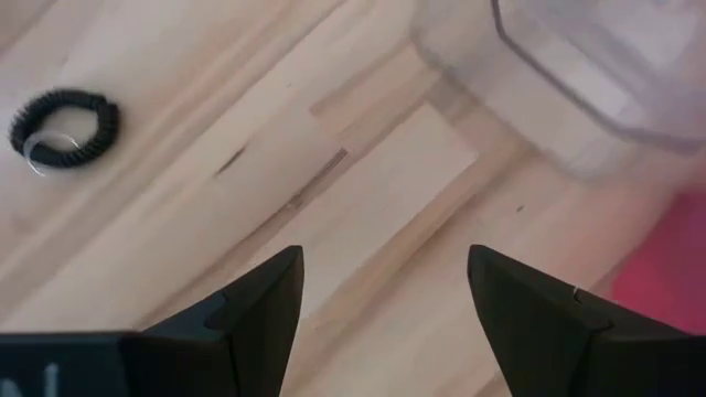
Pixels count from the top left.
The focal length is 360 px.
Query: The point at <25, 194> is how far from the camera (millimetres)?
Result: Depth: 202 millimetres.
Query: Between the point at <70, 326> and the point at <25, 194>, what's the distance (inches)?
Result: Straight line: 3.1 inches.
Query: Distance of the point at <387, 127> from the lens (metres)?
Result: I'd say 0.194 metres.
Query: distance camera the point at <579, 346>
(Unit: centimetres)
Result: That's 6.2 centimetres.
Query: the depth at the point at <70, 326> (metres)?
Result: Approximately 0.202 metres.
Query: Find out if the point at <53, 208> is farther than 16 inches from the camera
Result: no
